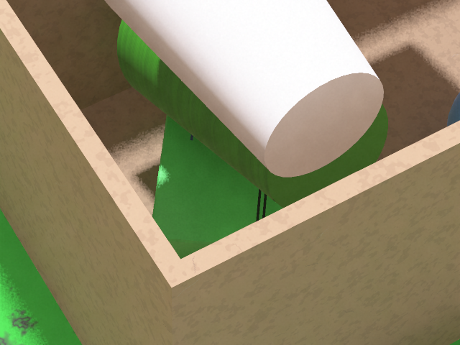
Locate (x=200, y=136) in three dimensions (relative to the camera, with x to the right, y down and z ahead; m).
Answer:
(-0.012, -0.015, 0.560)

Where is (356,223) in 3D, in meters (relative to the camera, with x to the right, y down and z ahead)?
(0.042, 0.017, 0.446)

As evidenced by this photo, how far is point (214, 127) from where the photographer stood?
543 millimetres

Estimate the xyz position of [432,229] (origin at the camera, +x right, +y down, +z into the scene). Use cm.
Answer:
(7.2, 2.0, 48.5)

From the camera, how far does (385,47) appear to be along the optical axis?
0.684m

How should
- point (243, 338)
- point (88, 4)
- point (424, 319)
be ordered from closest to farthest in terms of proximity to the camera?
point (243, 338)
point (424, 319)
point (88, 4)

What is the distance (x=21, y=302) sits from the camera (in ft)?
1.962

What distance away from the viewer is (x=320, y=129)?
1.554 feet

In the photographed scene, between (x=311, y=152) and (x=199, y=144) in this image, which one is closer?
(x=311, y=152)

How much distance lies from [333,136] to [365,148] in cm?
6.7

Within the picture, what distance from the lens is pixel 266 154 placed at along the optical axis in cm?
46.6

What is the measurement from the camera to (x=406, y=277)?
50.6 centimetres

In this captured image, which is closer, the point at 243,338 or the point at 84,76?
the point at 243,338

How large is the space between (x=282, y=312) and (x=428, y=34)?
10.45 inches

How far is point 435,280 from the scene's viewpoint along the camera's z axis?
525 millimetres

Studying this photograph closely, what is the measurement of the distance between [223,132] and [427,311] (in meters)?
0.109

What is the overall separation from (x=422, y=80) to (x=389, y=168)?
0.244 metres

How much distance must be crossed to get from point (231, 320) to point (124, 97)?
0.234 m

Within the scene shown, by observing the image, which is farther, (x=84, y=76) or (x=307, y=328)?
(x=84, y=76)

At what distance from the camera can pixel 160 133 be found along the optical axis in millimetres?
650

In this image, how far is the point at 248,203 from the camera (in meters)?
0.595

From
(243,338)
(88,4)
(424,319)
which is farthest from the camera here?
(88,4)

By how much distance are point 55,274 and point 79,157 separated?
0.139 meters
